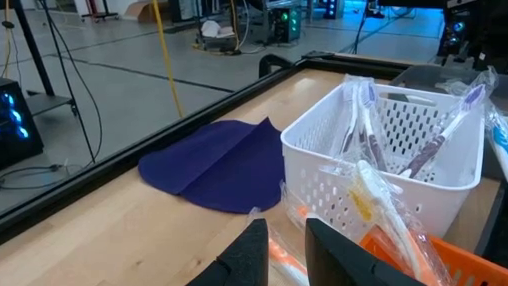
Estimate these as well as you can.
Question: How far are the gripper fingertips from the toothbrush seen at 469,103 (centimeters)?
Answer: 28.2

